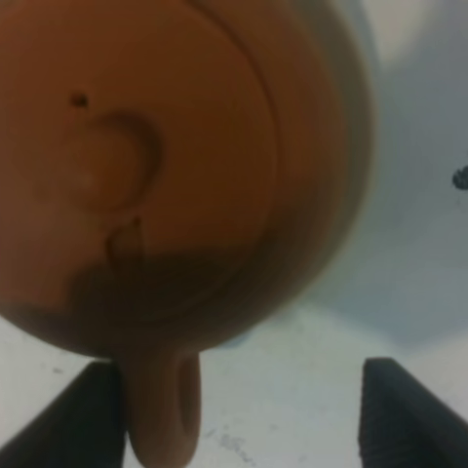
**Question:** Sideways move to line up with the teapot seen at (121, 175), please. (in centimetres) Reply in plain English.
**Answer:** 1.9 cm left, roughly.

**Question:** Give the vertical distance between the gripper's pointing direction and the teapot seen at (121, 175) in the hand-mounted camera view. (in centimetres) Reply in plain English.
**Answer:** 4.6 cm up relative to the gripper axis.

